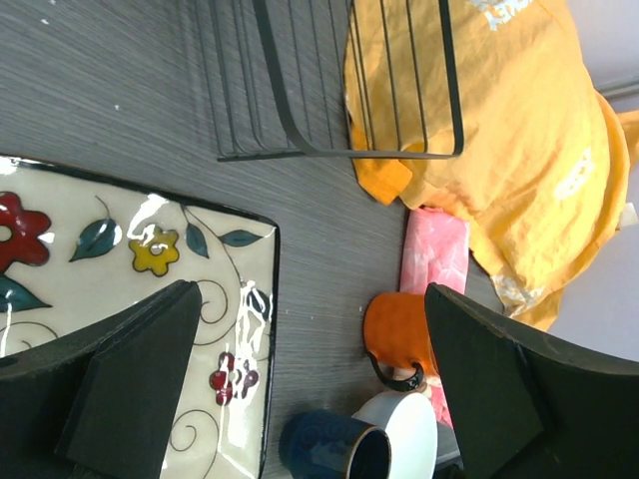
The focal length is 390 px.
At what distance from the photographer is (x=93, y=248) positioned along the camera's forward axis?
22.7 centimetres

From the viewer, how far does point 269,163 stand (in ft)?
1.141

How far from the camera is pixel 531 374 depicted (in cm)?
7.7

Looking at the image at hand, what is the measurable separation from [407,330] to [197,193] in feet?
0.840

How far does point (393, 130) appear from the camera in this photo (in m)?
0.433

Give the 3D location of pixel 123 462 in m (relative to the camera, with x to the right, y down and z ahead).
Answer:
(-0.046, 0.052, 0.090)

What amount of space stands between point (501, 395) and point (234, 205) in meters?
0.263

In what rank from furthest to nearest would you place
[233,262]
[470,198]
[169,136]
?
[470,198] > [233,262] > [169,136]

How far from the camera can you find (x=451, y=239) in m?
0.537

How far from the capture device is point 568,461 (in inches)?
2.74

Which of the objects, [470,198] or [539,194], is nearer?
[470,198]

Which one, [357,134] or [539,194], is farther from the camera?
[539,194]

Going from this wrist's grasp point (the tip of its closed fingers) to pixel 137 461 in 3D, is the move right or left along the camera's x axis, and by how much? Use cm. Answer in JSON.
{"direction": "left", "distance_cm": 4.3}

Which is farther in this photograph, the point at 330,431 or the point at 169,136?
the point at 330,431

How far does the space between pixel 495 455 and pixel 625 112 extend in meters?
0.950

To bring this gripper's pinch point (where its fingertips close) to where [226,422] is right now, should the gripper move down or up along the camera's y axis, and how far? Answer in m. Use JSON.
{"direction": "down", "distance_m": 0.116}

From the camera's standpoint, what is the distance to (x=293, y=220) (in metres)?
0.368

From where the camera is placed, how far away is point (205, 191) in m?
0.298

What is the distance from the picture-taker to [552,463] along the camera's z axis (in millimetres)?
74

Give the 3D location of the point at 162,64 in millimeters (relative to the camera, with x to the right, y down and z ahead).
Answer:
(-112, -126, 275)

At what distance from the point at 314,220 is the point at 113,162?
0.192m

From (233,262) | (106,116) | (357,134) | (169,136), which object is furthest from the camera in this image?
(357,134)

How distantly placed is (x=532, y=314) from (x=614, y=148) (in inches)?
13.92

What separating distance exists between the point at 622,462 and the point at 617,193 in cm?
82.2

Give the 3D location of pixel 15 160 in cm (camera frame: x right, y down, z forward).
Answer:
(-16.0, -4.3, 20.4)

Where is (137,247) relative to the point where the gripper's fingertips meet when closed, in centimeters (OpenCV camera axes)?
(-11.2, -1.4, 9.7)

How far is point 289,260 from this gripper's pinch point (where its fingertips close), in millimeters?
213
